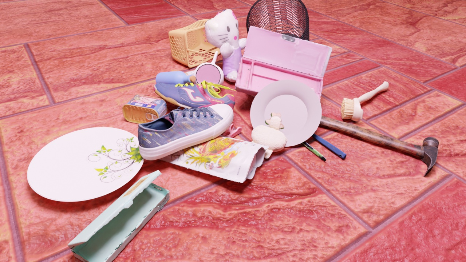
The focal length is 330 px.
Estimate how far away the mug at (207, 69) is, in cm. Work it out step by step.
Endpoints: (217, 51), (217, 84)
Physical size ~ 9.7 cm
Apparent size = 84 - 51 = 33 px
Depth = focal length * physical size / apparent size = 330 * 9.7 / 33 = 97.0 cm
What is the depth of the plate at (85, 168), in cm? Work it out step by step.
Endpoints: (27, 180), (138, 149)
Physical size ~ 24.5 cm
Apparent size = sqrt((138 - 27)**2 + (180 - 149)**2) = 115 px
Depth = focal length * physical size / apparent size = 330 * 24.5 / 115 = 70.3 cm
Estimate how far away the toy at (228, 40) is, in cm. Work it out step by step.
Endpoints: (208, 20), (235, 80)
Physical size ~ 20.7 cm
Apparent size = sqrt((235 - 208)**2 + (80 - 20)**2) = 66 px
Depth = focal length * physical size / apparent size = 330 * 20.7 / 66 = 103.5 cm
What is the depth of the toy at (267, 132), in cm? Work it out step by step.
Endpoints: (252, 140), (281, 120)
Physical size ~ 8.3 cm
Apparent size = sqrt((281 - 252)**2 + (140 - 120)**2) = 35 px
Depth = focal length * physical size / apparent size = 330 * 8.3 / 35 = 78.3 cm
